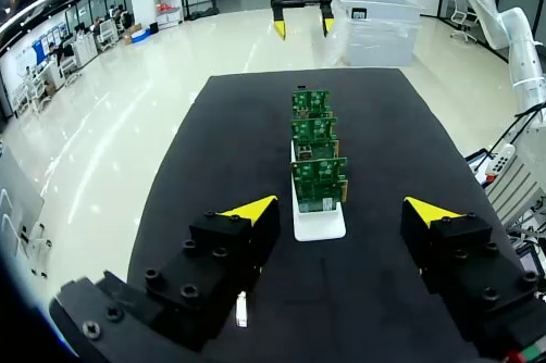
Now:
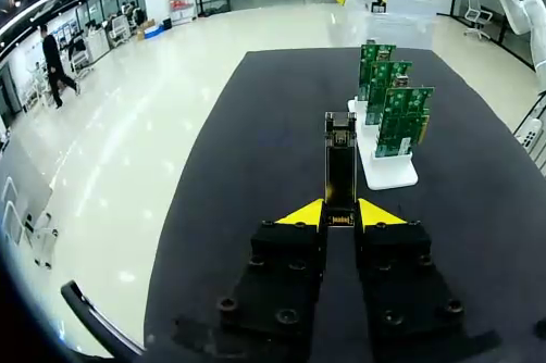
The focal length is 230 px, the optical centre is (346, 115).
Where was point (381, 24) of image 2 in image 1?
[361, 30]
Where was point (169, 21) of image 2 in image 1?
[155, 25]
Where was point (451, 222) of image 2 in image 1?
[374, 278]
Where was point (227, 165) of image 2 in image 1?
[179, 206]
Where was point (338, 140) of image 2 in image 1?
moved
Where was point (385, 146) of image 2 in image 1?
[306, 204]
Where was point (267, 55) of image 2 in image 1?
[228, 80]
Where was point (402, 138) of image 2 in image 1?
[323, 198]
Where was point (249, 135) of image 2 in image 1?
[198, 175]
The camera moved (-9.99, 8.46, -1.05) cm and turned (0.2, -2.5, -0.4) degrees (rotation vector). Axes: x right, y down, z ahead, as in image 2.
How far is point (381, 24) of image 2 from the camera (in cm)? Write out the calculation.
Same point in image 1: (361, 30)
Lens distortion: too large to triangulate
Depth by eye ≈ 235.9 cm
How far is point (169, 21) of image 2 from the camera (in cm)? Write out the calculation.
Same point in image 1: (155, 25)
Lens distortion: too large to triangulate
Depth by eye ≈ 412.4 cm
